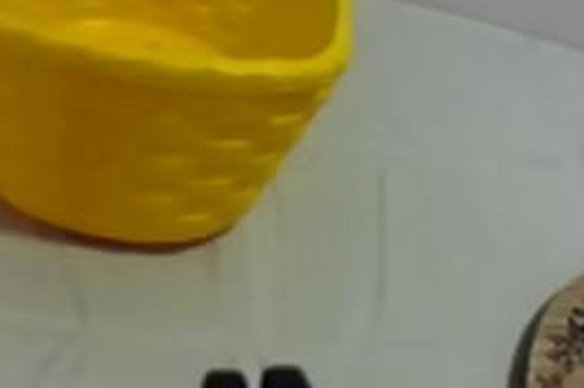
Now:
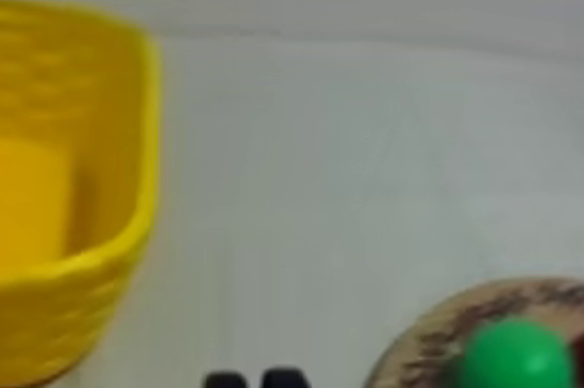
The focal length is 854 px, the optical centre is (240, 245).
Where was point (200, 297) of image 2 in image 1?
[355, 209]
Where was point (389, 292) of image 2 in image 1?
[551, 248]
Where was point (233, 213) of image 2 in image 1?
[393, 145]
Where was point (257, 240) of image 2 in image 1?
[417, 172]
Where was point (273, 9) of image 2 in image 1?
out of view
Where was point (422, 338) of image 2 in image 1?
out of view
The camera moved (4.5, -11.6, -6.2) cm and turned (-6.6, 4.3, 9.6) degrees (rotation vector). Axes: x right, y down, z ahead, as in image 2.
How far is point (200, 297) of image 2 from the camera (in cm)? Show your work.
Match in image 1: (355, 209)
Lens distortion: small
With the camera's turn undone = (355, 209) rotated by (6.6, -4.3, -9.6) degrees = (276, 97)
Parallax in y = 97 - 297 = -200 px
Pixels from centre = 97 - 245 = -148 px
Depth = (focal length × move down - pixels from centre × move ahead) / parallax = (854 × (-11.6) - (-148) × (-6.2)) / (-200) = (-9906.4 - 917.6) / (-200) = -10824 / (-200) = 54.1 cm
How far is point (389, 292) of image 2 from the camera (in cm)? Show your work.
Match in image 1: (551, 248)
Lens distortion: too large to triangulate
Estimated depth ≈ 56.3 cm
